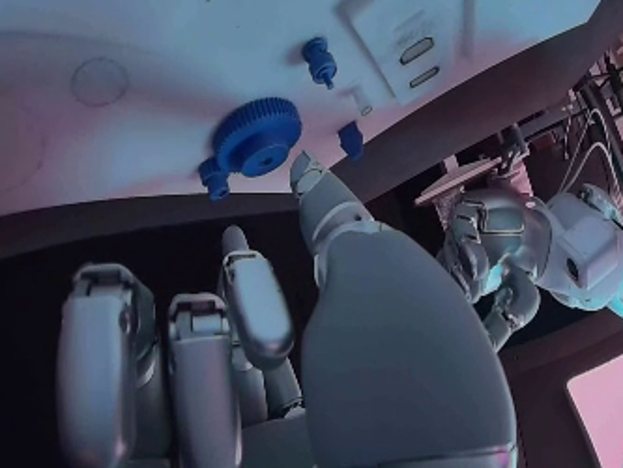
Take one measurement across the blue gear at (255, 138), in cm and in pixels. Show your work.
Physical span ≈ 5.5 cm
Edge pixels: (215, 159), (297, 118)
Apparent span = √((297 − 215)² + (159 − 118)²) = 92 px
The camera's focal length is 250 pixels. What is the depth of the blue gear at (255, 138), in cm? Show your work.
Depth = focal length × physical span ÷ apparent span = 250 × 5.5 ÷ 92 = 14.9 cm
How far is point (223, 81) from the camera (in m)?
0.107
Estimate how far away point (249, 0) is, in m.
0.073
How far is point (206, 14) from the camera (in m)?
0.070
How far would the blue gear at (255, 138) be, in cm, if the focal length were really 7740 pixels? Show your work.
Depth = focal length × physical span ÷ apparent span = 7740 × 5.5 ÷ 92 = 462.7 cm
